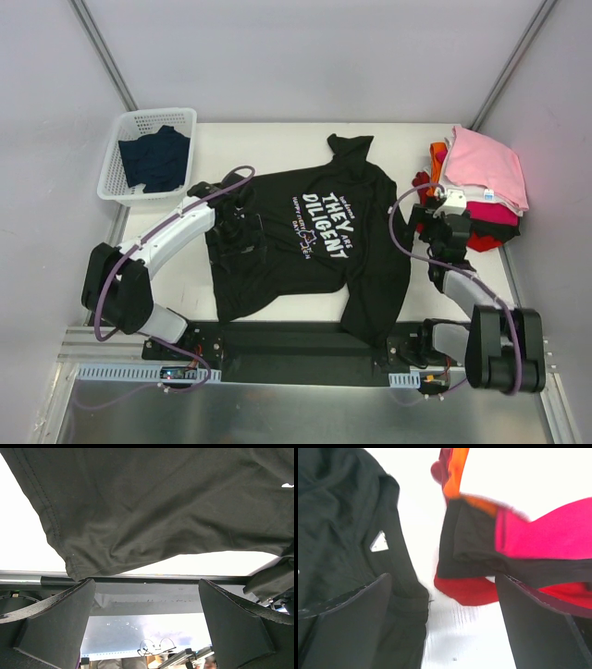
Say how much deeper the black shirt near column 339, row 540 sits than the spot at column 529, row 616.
roughly 0.149 meters
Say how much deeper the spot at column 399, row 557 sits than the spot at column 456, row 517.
roughly 0.064 meters
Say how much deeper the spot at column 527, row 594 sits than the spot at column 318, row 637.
roughly 0.031 meters
